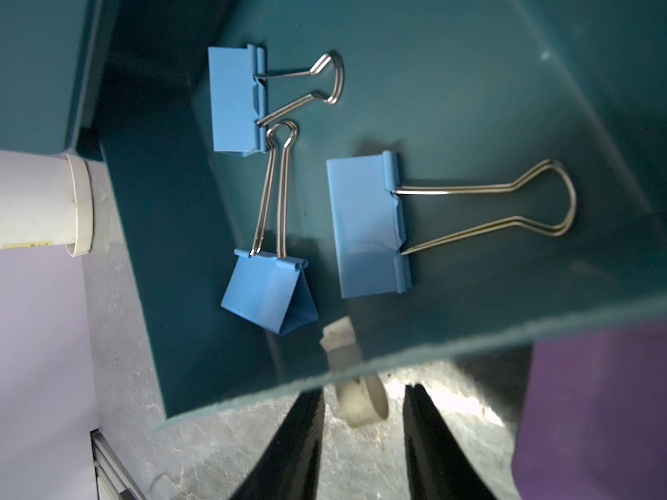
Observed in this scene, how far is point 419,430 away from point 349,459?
9.1cm

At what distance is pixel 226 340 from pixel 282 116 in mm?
109

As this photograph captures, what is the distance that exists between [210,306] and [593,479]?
0.158 meters

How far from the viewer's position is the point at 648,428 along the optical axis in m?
0.060

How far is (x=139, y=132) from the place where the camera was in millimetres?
159

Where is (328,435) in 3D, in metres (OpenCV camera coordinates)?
(-0.002, 0.092, 0.152)

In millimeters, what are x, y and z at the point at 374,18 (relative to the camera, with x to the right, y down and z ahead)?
(16, -82, 103)

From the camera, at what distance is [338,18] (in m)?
0.114

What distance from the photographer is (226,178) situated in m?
0.174

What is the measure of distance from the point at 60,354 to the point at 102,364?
0.141m

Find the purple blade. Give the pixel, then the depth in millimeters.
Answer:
(634,411), 61 millimeters

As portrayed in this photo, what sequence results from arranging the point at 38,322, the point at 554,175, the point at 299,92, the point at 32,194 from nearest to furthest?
the point at 554,175 → the point at 299,92 → the point at 32,194 → the point at 38,322

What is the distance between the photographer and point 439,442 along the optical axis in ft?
0.224

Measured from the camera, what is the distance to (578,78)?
0.068m

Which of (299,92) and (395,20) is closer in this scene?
(395,20)

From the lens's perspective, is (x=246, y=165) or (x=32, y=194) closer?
(x=246, y=165)

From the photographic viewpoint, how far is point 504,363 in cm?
9.1

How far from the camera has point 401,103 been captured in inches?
3.97
